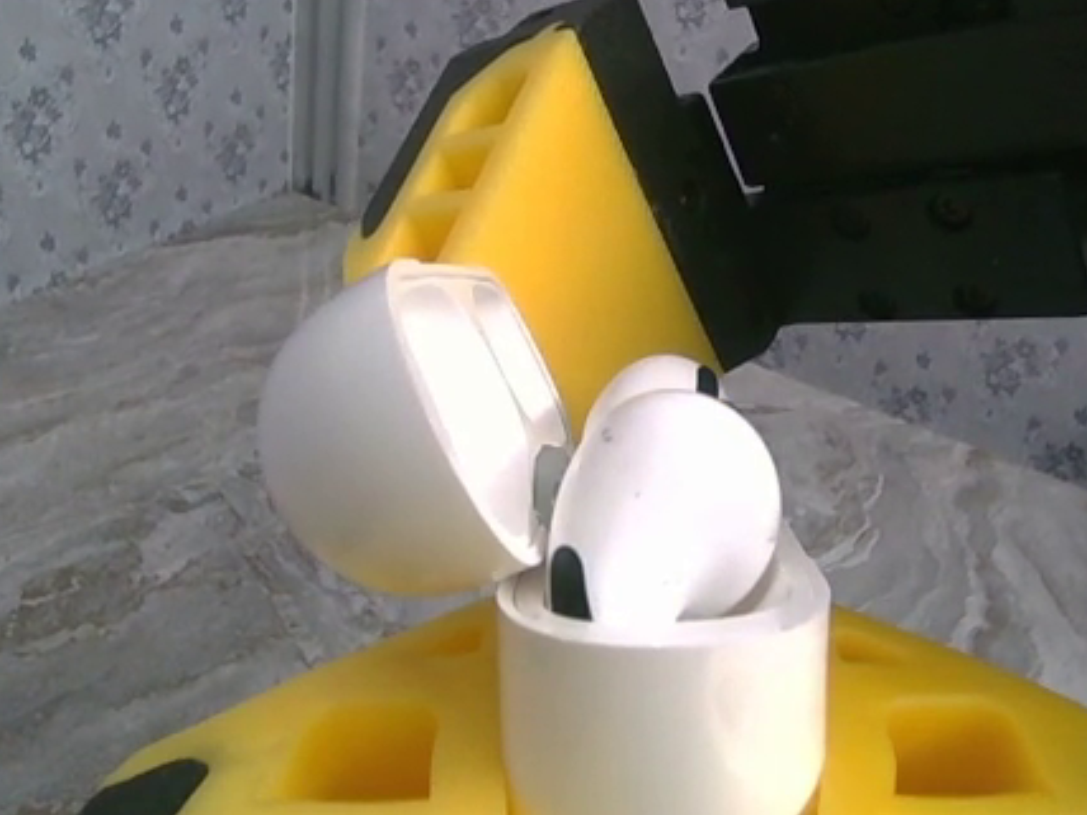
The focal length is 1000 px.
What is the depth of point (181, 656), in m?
0.413
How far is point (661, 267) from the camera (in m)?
0.144
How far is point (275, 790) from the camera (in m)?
0.062
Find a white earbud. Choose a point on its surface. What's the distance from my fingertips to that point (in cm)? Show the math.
Where the fingertips would meet: at (658, 663), depth ≈ 9.3 cm
White earbud: at (664, 534), depth ≈ 6.0 cm
Ahead = object depth - fingertip depth = 6.0 - 9.3 = -3.3 cm
Right of the fingertips ≈ 0.0 cm
Down from the fingertips ≈ -2.0 cm
Straight-line distance = √(ahead² + right² + down²) = √((-3.3)² + 0.0² + (-2.0)²) = 3.9 cm
